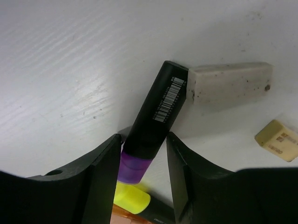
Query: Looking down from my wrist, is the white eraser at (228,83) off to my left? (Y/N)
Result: N
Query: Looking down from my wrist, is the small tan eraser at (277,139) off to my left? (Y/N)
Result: N
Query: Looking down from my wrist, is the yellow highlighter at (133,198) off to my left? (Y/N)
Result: Y
